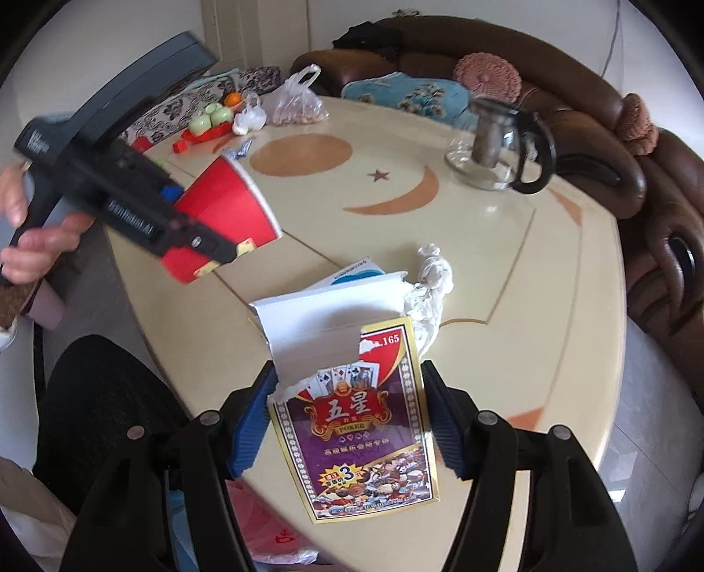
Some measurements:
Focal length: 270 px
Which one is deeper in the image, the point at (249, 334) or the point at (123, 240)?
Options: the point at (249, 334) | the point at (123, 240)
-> the point at (123, 240)
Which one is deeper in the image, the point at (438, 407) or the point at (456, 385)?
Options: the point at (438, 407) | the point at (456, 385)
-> the point at (456, 385)
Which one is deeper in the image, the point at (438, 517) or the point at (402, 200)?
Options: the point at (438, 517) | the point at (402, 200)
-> the point at (402, 200)
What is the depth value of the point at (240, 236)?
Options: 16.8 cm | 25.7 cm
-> 16.8 cm
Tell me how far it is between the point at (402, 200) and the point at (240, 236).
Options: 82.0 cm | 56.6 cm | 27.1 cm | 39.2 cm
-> 27.1 cm
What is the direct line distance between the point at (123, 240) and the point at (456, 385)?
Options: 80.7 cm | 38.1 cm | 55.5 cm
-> 55.5 cm
